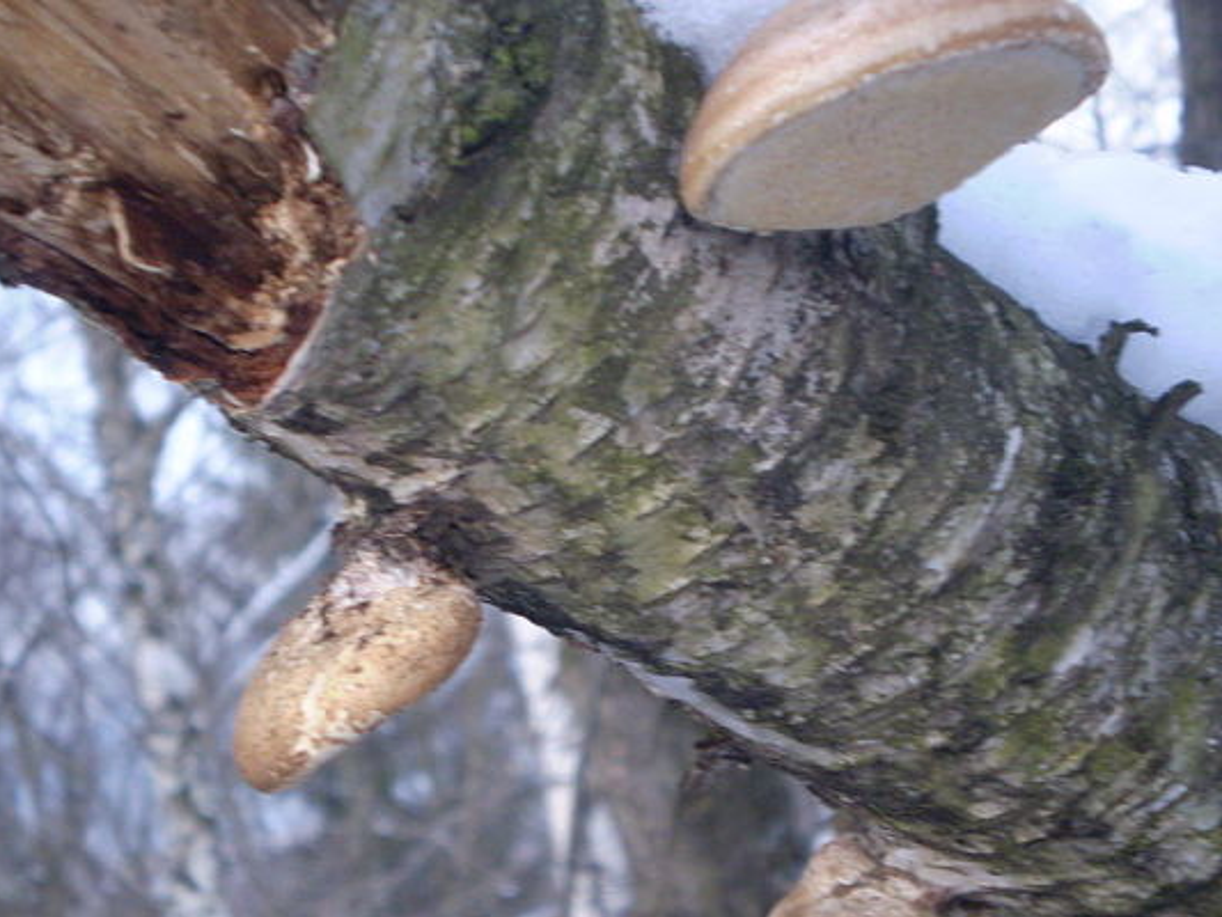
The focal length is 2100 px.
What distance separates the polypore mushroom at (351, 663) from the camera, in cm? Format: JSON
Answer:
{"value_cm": 69.2}
